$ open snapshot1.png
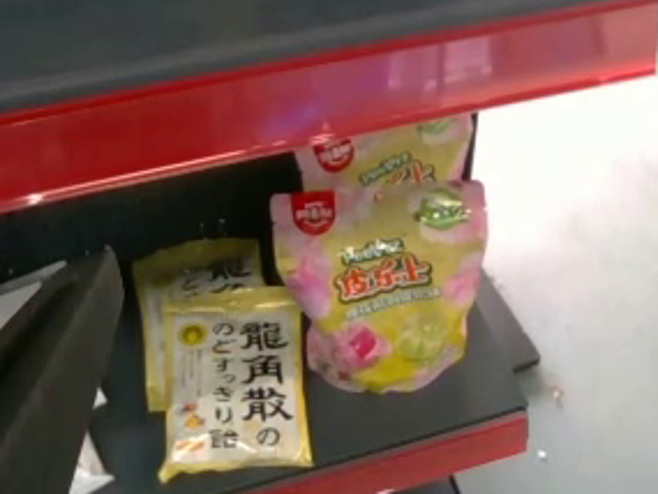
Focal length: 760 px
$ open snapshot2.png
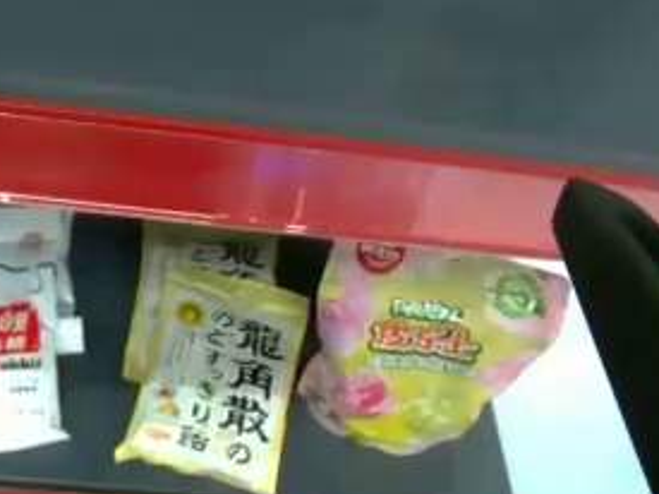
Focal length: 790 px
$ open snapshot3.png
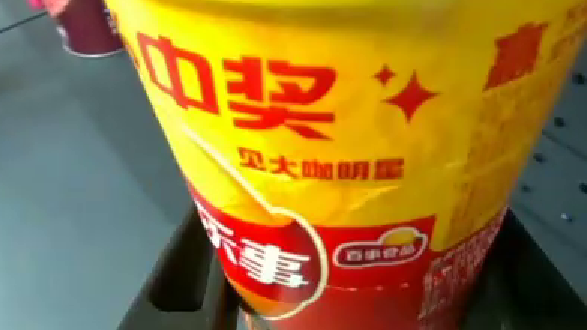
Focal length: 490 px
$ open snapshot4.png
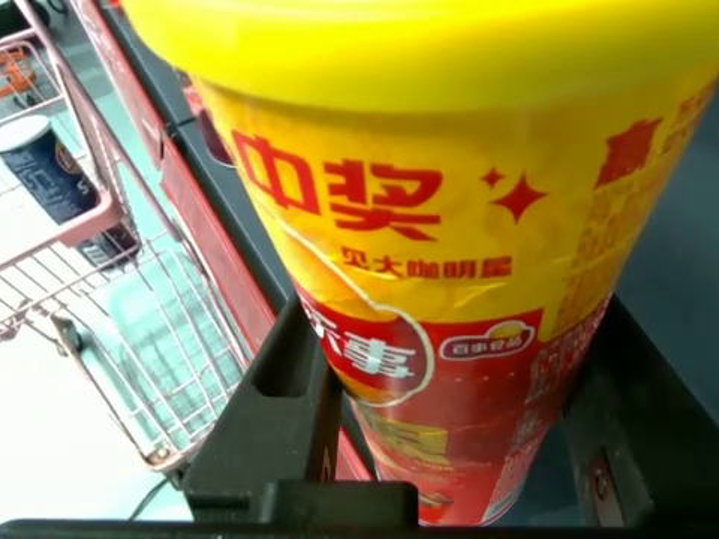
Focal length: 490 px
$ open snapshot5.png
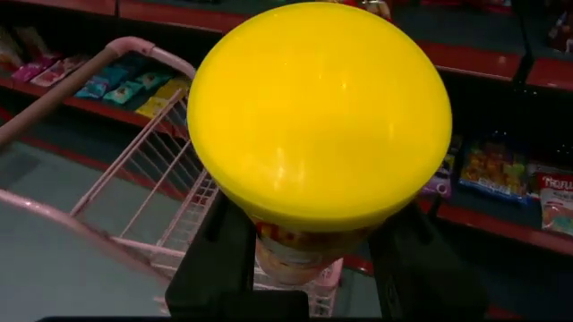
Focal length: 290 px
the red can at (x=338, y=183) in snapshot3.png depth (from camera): 5.7 cm
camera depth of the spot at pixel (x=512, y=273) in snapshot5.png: 103.6 cm
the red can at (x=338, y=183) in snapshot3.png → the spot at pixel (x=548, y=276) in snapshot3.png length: 5.4 cm
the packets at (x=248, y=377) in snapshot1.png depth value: 70.1 cm
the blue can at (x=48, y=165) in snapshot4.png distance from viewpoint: 60.4 cm
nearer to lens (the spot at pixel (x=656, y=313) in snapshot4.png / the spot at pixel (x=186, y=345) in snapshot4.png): the spot at pixel (x=656, y=313) in snapshot4.png
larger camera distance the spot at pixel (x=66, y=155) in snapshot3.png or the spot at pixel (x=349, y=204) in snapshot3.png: the spot at pixel (x=66, y=155) in snapshot3.png
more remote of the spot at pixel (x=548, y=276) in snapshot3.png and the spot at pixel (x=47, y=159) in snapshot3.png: the spot at pixel (x=47, y=159) in snapshot3.png
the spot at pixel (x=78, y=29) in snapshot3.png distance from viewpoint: 36.2 cm
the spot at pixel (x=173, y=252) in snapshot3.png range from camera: 9.7 cm
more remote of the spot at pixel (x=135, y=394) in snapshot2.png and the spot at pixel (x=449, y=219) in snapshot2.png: the spot at pixel (x=135, y=394) in snapshot2.png
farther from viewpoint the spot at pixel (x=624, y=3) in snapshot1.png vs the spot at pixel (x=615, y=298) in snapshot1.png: the spot at pixel (x=615, y=298) in snapshot1.png
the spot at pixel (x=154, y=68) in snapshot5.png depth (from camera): 120.4 cm
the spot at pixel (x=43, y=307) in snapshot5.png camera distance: 118.2 cm
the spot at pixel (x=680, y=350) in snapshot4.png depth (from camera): 22.6 cm
